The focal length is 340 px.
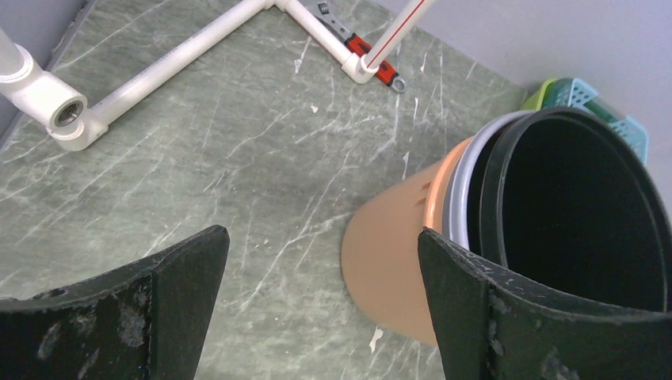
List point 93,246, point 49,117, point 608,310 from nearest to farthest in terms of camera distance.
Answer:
point 608,310, point 49,117, point 93,246

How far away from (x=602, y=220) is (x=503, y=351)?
1.051 feet

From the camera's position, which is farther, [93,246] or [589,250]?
[93,246]

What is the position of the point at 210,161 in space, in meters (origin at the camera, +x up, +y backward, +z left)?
(0.042, -0.463, 0.169)

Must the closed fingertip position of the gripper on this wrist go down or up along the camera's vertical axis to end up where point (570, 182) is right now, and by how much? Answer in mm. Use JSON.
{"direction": "up", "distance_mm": 27}

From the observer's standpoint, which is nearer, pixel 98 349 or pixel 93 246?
pixel 98 349

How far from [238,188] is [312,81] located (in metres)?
0.218

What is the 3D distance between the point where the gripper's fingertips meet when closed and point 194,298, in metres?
0.057

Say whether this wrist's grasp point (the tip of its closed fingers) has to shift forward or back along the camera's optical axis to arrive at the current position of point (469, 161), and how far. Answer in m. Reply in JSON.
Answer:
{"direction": "forward", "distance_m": 0.108}

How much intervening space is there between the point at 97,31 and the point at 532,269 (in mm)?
599

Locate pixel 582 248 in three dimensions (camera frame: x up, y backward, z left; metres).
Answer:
(-0.053, -0.323, -0.236)

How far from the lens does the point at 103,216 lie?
1.312 feet

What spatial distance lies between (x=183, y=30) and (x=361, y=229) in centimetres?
38.1

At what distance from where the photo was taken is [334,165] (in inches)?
21.04

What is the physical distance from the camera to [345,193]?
53.1cm

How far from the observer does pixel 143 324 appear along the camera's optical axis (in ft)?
0.281

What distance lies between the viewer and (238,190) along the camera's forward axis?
0.468 meters

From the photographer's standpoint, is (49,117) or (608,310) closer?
(608,310)

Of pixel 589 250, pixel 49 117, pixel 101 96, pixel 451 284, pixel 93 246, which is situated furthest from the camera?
pixel 101 96

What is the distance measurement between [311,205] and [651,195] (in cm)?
37.3

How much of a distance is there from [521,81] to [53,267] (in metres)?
0.883

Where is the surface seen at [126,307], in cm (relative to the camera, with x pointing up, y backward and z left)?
(-2.7, -7.8, 4.8)

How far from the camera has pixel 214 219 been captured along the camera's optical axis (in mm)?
448

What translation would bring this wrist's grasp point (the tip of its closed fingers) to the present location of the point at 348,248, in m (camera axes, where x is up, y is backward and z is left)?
(-0.062, -0.329, -0.025)

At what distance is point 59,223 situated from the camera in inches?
15.04

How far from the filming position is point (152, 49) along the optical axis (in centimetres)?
46.6

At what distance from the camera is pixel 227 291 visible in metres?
0.434
